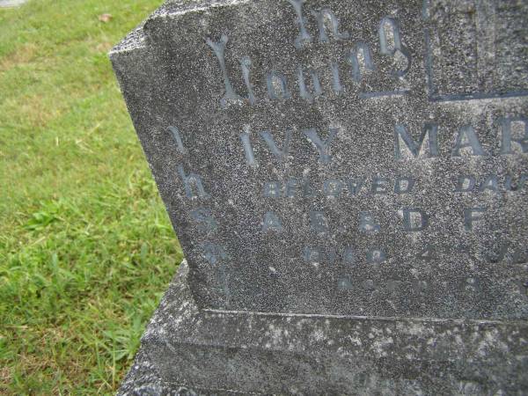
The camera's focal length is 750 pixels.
Input: How far back from the lens is the carved letter at x=222, y=62? Give it in centimeters.
Output: 74.2
Input: depth of point x=429, y=281
Give it in centimeters.
Output: 83.2
Input: From where this photo was taken, how far away is point x=488, y=293? Give it in centimeters.
Output: 82.0
Input: depth of point x=283, y=257 relative to point x=451, y=116, how much more
Give it in centimeters.
Output: 13.4
